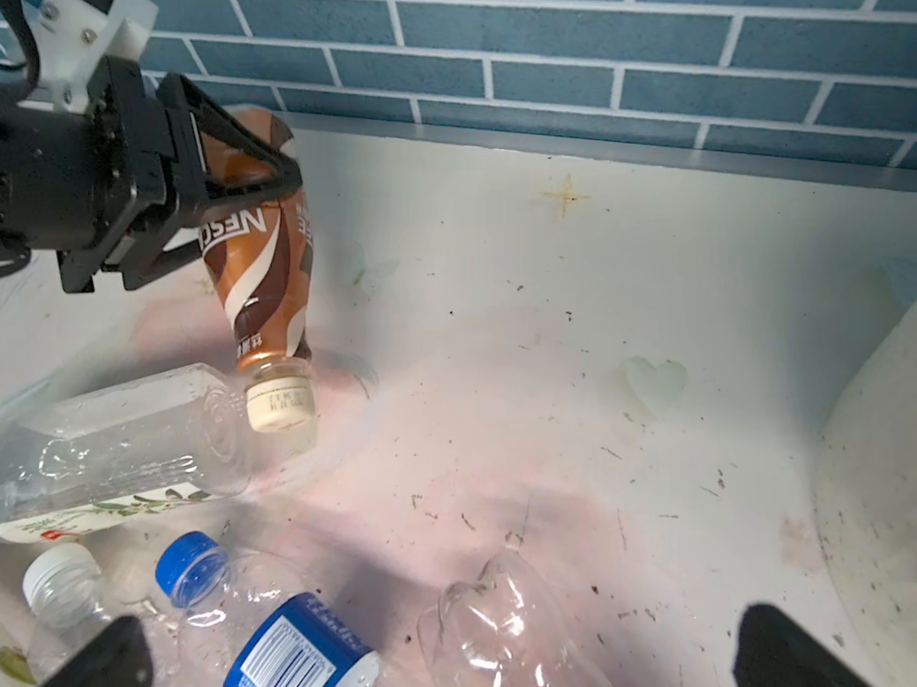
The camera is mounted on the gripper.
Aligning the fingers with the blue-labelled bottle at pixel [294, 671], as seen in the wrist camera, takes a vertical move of 0.154 meters down.
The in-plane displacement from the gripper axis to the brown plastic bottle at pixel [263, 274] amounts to 0.079 meters to the left and 0.031 meters down.
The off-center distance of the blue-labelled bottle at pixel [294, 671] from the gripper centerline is 0.057 meters to the left.
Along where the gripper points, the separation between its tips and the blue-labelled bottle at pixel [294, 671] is 0.097 meters.
